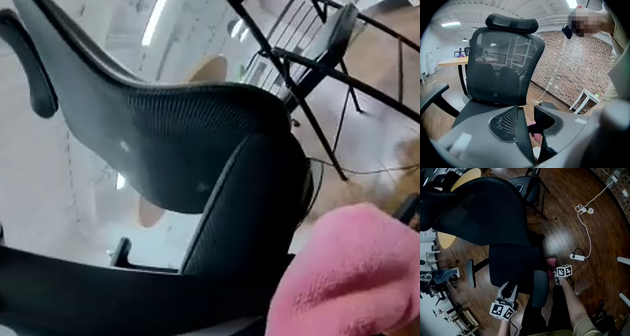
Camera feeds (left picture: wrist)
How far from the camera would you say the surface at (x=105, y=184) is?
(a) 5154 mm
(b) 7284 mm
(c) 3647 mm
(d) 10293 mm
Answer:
(a) 5154 mm
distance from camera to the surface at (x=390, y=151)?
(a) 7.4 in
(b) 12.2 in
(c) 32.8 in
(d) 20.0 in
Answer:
(d) 20.0 in
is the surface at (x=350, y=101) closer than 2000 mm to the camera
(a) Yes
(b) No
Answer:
(a) Yes
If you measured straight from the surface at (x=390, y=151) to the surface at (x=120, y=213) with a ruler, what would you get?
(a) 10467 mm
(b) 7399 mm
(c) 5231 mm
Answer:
(c) 5231 mm
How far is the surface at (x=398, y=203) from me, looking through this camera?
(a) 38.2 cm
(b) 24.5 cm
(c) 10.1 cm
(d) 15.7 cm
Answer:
(a) 38.2 cm
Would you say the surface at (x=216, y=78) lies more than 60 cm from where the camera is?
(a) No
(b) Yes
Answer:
(b) Yes
